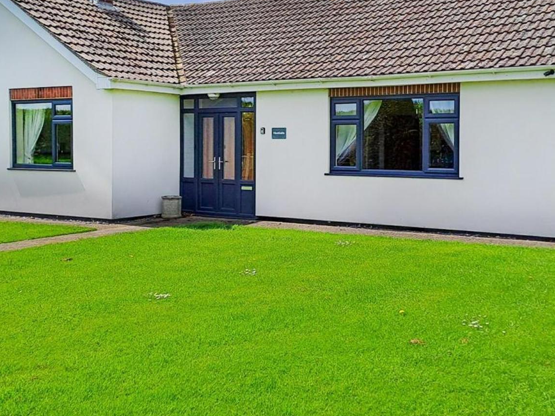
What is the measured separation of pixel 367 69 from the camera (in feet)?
45.2

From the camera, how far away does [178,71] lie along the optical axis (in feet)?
56.1

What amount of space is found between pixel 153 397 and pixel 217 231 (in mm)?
8648

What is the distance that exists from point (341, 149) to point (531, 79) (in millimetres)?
4226

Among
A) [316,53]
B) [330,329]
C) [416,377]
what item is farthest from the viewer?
[316,53]

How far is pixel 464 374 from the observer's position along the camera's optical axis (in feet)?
17.5

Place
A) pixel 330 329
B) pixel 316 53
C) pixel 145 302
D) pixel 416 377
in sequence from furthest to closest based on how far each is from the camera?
1. pixel 316 53
2. pixel 145 302
3. pixel 330 329
4. pixel 416 377

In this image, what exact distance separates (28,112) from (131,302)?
1043cm

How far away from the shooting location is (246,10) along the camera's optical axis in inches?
757

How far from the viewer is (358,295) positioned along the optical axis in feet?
26.3

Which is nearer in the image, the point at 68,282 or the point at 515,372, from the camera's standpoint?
the point at 515,372

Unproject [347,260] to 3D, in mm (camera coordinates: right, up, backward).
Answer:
(1072, -801, -10246)

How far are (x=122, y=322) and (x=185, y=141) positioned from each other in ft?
33.6

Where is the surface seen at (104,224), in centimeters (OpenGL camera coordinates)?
(-387, -35, -1499)

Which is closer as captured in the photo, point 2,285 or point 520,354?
point 520,354

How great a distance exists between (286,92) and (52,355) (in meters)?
10.0

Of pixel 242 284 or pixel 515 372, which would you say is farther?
pixel 242 284

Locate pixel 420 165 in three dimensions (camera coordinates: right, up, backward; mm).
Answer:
(2934, 881, -13528)

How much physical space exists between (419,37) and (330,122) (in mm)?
2736

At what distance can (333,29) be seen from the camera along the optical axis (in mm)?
16224

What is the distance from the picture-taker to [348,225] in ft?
47.6

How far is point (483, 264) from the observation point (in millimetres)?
9872

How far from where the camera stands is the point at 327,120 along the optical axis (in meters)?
14.4
